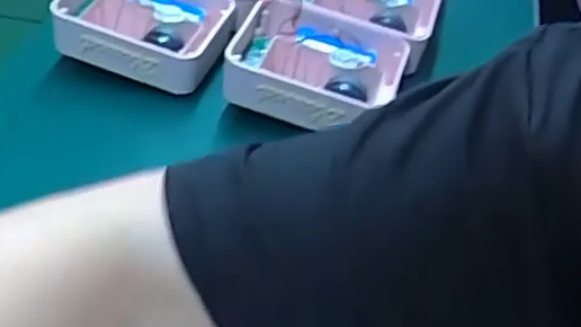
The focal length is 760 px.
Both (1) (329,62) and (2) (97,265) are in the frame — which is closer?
(2) (97,265)

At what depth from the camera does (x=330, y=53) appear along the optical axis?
22.55 inches

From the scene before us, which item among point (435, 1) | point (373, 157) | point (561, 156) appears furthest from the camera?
point (435, 1)

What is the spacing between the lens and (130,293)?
25.7cm

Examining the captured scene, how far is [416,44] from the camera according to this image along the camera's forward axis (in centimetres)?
59.4

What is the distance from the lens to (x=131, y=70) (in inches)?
23.15

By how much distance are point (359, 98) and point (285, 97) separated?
5.4 cm

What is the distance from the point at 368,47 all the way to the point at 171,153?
0.579 ft

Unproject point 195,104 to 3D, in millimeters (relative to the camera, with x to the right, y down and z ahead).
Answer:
(-75, -46, 592)

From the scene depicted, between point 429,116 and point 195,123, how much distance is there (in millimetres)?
371

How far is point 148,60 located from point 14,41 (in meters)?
0.207

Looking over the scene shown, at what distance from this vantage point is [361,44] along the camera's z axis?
593 mm

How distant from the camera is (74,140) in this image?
58.2cm

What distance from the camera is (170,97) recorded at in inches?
23.37

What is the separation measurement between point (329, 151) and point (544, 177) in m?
0.072

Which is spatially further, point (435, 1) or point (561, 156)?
point (435, 1)

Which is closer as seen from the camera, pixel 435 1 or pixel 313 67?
pixel 313 67

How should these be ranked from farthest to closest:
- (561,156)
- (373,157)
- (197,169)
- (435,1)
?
(435,1) → (197,169) → (373,157) → (561,156)

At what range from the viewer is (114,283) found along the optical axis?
25.5 centimetres

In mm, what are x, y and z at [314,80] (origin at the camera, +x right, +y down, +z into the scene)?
(17, -60, 545)

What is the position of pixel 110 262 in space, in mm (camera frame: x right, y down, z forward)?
(-61, 33, 254)

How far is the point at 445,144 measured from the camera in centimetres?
23.4

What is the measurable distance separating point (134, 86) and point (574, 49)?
0.429 metres
